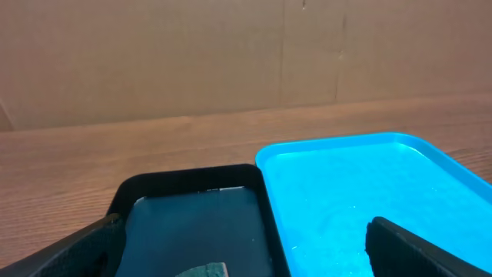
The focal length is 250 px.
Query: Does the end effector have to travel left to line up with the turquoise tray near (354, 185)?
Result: No
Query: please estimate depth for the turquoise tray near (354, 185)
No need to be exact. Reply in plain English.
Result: Estimated at 364 mm.
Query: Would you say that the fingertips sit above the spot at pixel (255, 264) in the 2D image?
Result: Yes.
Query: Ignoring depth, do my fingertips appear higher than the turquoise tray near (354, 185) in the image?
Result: No.
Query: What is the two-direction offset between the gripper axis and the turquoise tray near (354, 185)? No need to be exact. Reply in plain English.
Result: The gripper should go 157 mm right and 149 mm down.
